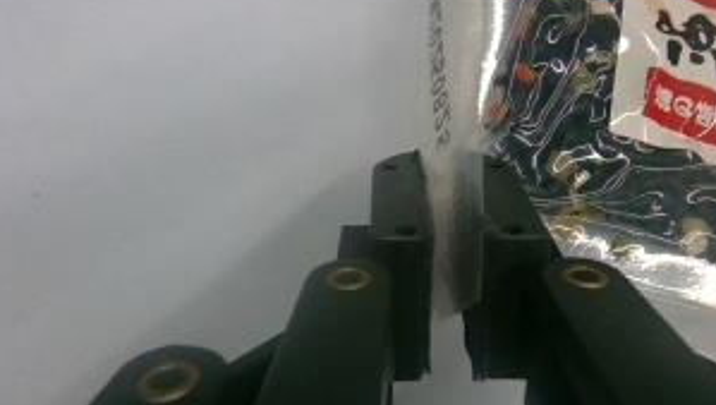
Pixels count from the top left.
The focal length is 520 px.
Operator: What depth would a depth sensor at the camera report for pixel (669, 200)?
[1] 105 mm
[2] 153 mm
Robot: 1
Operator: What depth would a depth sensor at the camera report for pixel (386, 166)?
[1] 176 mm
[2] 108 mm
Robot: 2
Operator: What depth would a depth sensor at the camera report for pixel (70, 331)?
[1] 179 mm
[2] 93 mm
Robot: 2
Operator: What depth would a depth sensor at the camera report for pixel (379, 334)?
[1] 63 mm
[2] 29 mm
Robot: 1
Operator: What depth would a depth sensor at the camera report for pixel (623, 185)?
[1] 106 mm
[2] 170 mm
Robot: 1
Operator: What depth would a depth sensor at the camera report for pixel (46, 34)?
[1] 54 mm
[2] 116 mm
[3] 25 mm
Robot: 2
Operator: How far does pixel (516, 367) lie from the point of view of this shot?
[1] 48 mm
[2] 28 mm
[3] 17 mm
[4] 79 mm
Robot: 4
